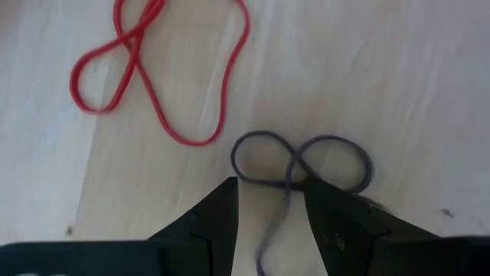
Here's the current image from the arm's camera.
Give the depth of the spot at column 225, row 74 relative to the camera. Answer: 11.0 centimetres or so.
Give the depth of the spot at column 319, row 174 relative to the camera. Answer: 11.1 centimetres or so.
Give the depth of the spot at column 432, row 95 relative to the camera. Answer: 10.3 centimetres or so.
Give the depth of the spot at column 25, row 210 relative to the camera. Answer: 12.6 centimetres or so.
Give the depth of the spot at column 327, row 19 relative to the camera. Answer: 10.4 centimetres or so.
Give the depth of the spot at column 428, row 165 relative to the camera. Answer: 10.7 centimetres or so.
